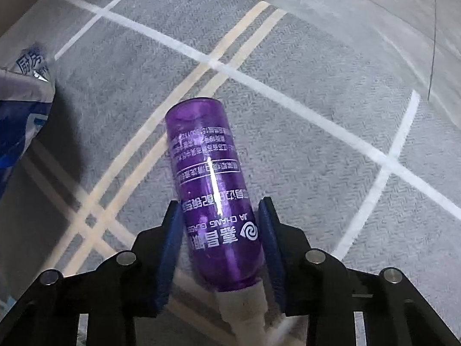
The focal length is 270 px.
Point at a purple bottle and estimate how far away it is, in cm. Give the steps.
Position in the image: (210, 185)
Edges: (187, 236), (255, 219)
Size in pixels = sqrt((255 - 187)^2 + (236 - 219)^2) = 70 px
True size ≈ 3.0 cm
Depth = focal length * true size / size in pixels = 270 * 3.0 / 70 = 11.6 cm
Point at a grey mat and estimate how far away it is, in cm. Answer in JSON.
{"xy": [307, 116], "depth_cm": 14.9}
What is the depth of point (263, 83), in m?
0.158
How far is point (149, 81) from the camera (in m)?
0.165
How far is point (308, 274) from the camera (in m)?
0.071
